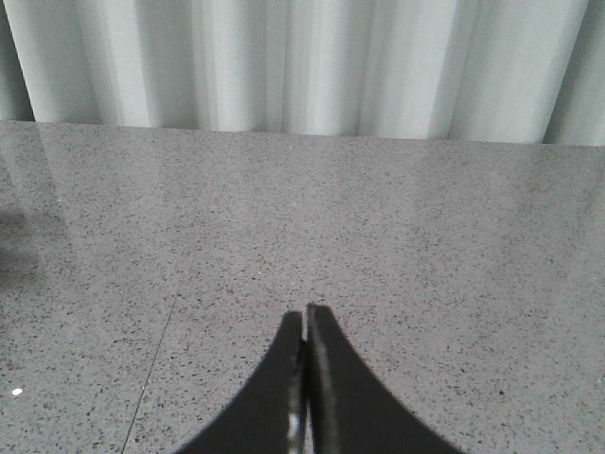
<question>Find the distance between the spot at column 97, row 26 and the camera. Roughly is fine.</question>
<answer>0.61 metres.</answer>
<question>Which object lies further away from the lens, the spot at column 458, row 322 or the spot at column 320, row 240?</question>
<answer>The spot at column 320, row 240.</answer>
<question>the spot at column 436, row 127 vs the spot at column 288, row 302, which is further away</question>
<answer>The spot at column 436, row 127.</answer>
<question>Check whether the spot at column 182, row 340 lies at a greater depth than the spot at column 342, row 181. Write 1 for yes and 0 for no.</question>
<answer>0</answer>
<question>how far the spot at column 458, row 322 from the spot at column 97, row 26
Roughly is fine.</question>
<answer>0.56 metres.</answer>
